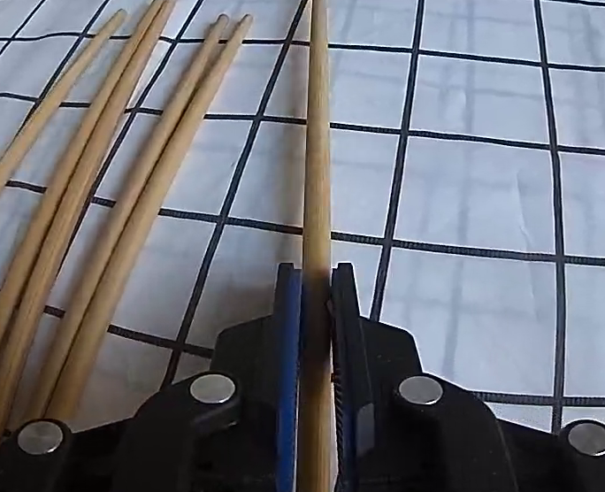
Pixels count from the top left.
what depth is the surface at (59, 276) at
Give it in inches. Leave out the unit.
6.0
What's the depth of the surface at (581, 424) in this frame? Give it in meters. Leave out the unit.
0.069
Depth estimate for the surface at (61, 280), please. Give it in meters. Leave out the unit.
0.152
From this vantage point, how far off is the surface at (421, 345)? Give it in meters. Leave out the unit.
0.130
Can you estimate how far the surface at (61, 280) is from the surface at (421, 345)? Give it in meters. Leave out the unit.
0.104
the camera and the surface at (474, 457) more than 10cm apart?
No
